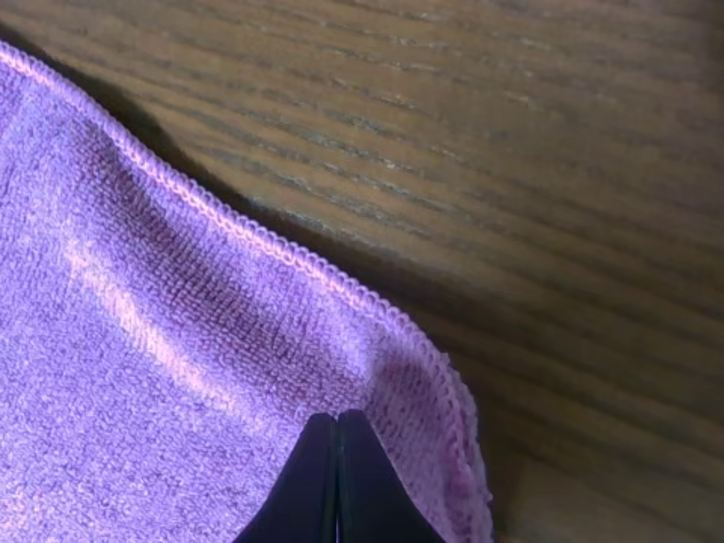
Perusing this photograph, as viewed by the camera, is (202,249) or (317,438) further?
(202,249)

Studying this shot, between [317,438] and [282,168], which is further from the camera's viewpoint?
[282,168]

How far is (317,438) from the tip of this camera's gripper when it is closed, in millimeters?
16

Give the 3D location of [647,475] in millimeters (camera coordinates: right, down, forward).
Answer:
(59, 42, 104)

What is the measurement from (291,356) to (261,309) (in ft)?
0.04

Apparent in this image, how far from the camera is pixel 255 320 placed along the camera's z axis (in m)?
0.12

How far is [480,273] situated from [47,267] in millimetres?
112

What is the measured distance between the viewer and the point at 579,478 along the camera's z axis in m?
0.11

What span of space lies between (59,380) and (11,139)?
69mm

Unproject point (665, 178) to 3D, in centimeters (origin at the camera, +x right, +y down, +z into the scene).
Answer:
(6.2, -1.9, 10.4)

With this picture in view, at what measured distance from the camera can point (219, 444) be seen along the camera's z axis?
116mm

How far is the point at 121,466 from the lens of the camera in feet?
0.40

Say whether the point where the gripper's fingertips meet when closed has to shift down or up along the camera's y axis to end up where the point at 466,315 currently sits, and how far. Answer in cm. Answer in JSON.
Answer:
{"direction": "up", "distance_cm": 2.5}

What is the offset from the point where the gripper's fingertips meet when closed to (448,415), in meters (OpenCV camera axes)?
(0.025, -0.004, 0.011)

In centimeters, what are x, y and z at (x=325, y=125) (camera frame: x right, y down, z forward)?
(-0.9, -3.5, 11.7)

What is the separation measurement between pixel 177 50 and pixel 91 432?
10.2 centimetres

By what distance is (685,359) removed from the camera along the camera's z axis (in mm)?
103

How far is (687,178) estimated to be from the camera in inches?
4.08

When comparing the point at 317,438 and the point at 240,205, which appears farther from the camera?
the point at 240,205

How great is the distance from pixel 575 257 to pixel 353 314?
0.161ft

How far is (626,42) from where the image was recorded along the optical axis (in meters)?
0.11

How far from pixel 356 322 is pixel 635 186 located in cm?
6.5

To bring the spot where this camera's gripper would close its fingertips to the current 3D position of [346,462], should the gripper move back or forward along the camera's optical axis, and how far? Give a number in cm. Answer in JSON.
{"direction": "back", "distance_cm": 2.2}

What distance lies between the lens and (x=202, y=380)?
0.382 feet

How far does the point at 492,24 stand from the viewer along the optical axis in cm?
11.0
